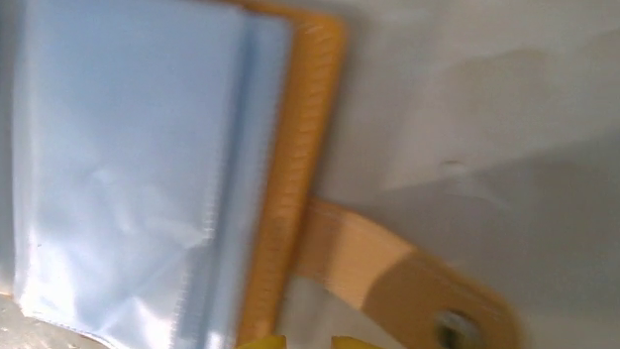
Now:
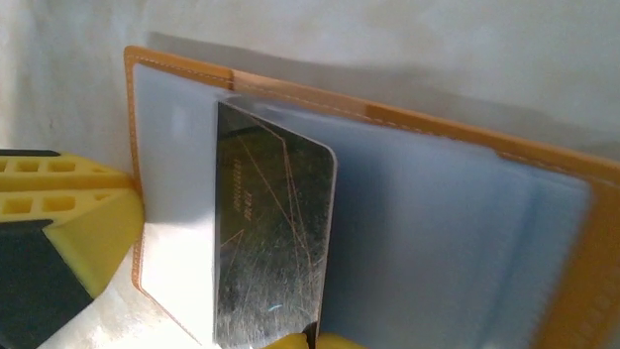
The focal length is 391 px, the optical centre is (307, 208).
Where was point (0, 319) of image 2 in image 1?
out of view
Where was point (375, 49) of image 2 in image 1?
out of view
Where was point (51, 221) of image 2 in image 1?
out of view
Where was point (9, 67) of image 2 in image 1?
out of view
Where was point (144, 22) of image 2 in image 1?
out of view
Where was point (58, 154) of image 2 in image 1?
out of view
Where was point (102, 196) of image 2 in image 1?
out of view
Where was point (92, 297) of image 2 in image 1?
out of view
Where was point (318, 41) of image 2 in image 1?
out of view
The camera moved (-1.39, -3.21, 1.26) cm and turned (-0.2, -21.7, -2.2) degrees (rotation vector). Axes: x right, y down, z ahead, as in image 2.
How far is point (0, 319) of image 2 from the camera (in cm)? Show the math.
Match in image 1: out of view, so can't triangulate
Estimated depth ≈ 12.7 cm
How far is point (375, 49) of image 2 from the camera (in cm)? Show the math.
Match in image 1: out of view, so can't triangulate
Estimated depth ≈ 9.4 cm
